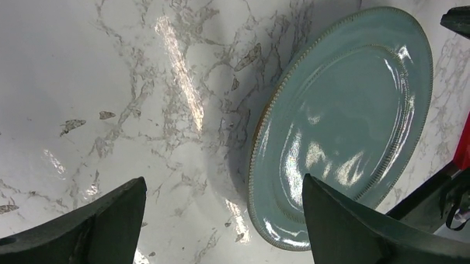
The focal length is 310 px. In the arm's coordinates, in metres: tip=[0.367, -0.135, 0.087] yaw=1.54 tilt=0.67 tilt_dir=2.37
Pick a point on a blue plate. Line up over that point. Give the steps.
Blue plate: at (342, 119)
Going straight down, the gripper lands at: (170, 133)
Gap right in the image ≈ 0.158 m
Gap up in the image ≈ -0.011 m (as if seen from straight overhead; perspective puts the point's pixel above the landing spot)
Image right, in the arm's axes = (cos(yaw), sin(yaw)) = (cos(1.54), sin(1.54)) = (0.031, 1.000)
Image up, in the arm's axes = (-sin(yaw), cos(yaw)) = (-1.000, 0.031)
Move = gap right × image right + gap up × image up = 0.158 × (0.031, 1.000) + (-0.011) × (-1.000, 0.031) = (0.016, 0.158) m
New position = tip + move = (0.367, -0.135) + (0.016, 0.158) = (0.383, 0.023) m
Length of the move = √(0.016² + 0.158²) = 0.159 m
Lined up before moving (within 0.02 m)? 0.159 ≥ 0.02, so no
